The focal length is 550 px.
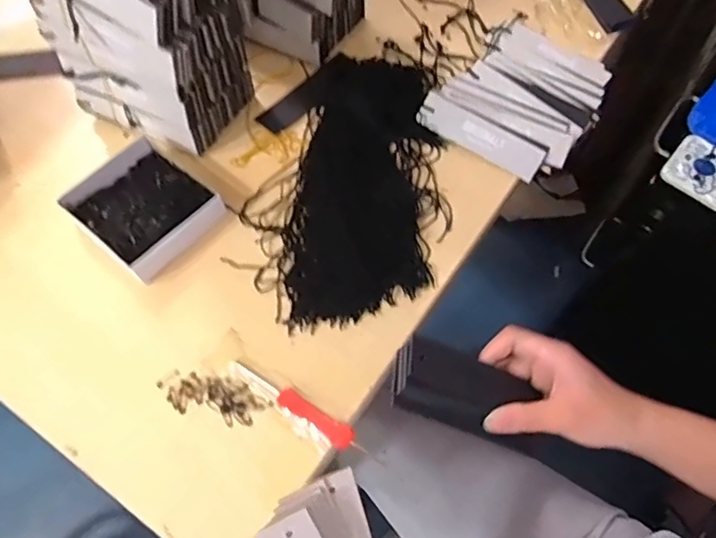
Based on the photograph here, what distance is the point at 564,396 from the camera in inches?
15.18

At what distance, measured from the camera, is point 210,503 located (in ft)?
1.315

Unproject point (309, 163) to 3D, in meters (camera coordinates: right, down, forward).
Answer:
(-0.044, -0.098, 0.512)

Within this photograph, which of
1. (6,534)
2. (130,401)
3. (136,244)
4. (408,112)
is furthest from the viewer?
(6,534)

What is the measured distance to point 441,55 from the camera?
22.73 inches

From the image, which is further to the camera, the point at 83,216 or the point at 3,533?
the point at 3,533

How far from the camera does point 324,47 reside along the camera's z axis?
0.566 meters

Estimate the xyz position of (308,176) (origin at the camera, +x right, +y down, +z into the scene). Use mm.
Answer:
(-44, -85, 505)

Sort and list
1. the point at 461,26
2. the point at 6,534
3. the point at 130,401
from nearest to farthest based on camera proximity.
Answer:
the point at 130,401
the point at 461,26
the point at 6,534

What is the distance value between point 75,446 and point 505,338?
32.6cm

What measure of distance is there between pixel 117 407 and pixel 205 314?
0.308 ft

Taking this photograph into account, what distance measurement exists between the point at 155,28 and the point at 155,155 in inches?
5.89

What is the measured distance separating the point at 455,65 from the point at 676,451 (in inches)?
16.20

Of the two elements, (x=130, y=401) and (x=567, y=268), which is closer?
(x=130, y=401)

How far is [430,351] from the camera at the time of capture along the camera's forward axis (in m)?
0.379

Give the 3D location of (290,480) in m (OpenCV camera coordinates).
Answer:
(-0.048, 0.152, 0.399)

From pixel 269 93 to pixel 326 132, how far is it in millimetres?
96

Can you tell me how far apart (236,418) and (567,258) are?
3.253 feet

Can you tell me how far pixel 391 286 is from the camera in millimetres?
458

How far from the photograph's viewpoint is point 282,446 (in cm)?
41.0

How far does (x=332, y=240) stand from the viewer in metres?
0.474

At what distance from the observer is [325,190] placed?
49.3cm
